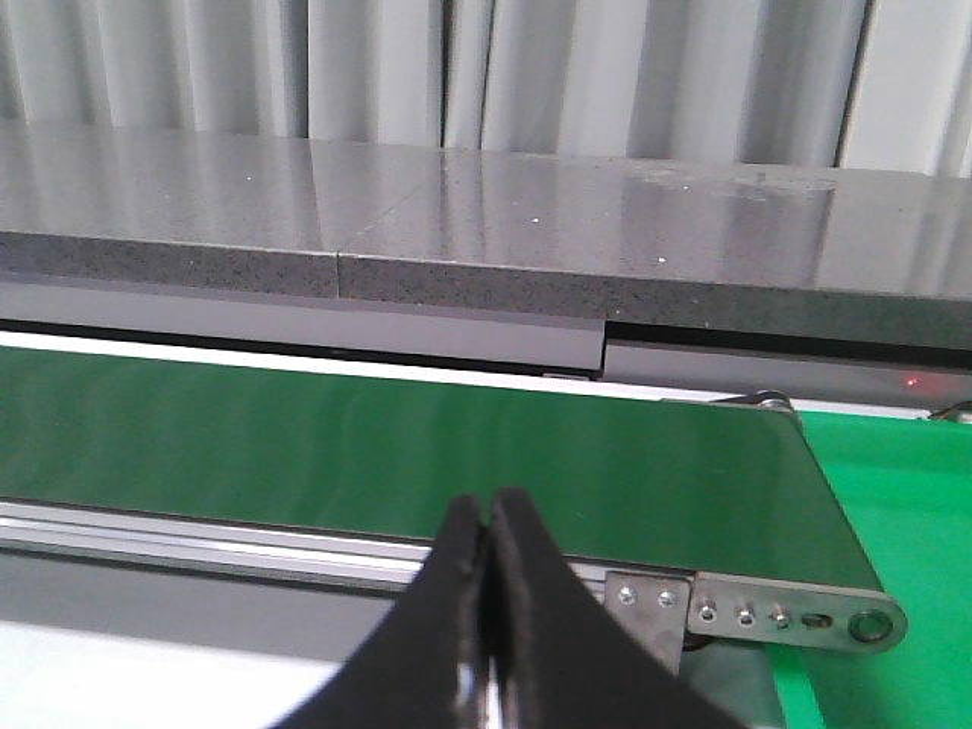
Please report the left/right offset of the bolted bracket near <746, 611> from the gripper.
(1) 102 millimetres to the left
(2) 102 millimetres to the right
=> 2
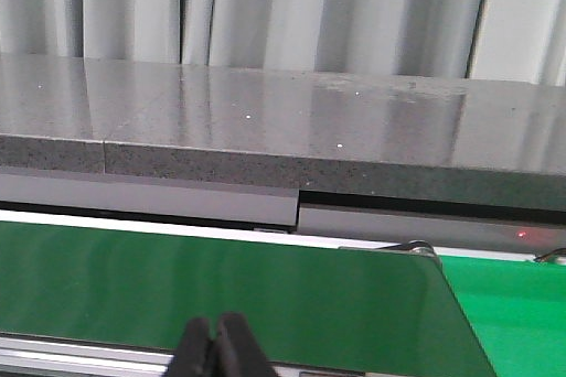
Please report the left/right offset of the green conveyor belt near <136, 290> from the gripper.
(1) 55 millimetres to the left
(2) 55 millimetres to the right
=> 1
